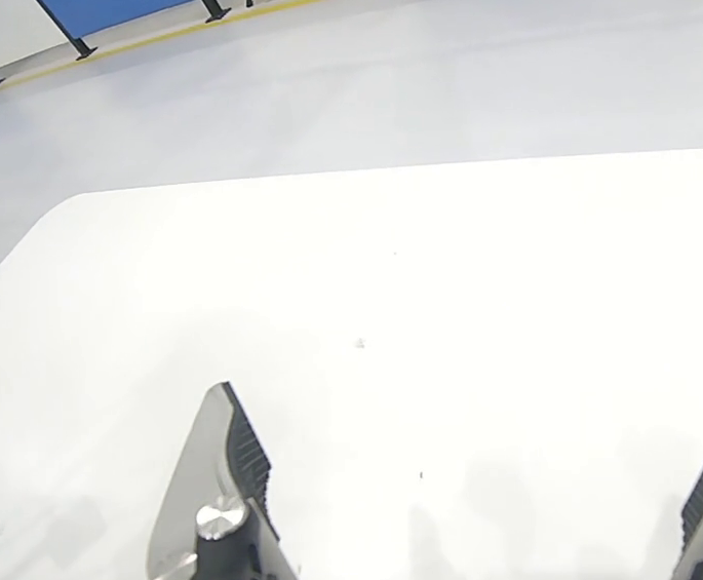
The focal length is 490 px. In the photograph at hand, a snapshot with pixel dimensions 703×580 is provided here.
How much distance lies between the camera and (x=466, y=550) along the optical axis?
21.6 centimetres

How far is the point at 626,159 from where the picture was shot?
341mm

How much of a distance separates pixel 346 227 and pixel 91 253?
30.7 centimetres

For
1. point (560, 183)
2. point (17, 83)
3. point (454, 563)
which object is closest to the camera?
point (454, 563)

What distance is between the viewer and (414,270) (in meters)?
0.360

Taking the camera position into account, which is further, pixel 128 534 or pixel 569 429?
pixel 128 534

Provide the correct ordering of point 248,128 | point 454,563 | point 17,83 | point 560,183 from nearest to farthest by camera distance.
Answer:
point 454,563, point 560,183, point 248,128, point 17,83

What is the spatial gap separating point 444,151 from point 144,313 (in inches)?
56.17

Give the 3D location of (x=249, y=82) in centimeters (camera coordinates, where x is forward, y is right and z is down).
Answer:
(285.3, -48.0, -106.3)

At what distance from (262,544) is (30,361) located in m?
0.490

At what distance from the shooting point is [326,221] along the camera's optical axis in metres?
0.445

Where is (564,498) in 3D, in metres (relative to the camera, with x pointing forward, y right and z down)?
(0.210, 0.103, 0.100)

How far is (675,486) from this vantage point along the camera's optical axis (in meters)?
0.190

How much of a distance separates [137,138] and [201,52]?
3.022 ft

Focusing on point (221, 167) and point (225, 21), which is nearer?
point (221, 167)

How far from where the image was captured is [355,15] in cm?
289.9

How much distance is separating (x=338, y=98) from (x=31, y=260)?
1.877 meters

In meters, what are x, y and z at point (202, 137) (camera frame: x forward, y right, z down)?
(2.629, -0.661, -0.713)

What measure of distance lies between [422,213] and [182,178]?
7.192 feet

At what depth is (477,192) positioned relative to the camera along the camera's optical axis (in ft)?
1.269

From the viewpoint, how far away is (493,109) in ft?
5.759

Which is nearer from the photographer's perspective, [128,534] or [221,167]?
[128,534]

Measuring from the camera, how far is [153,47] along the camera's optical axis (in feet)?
13.450
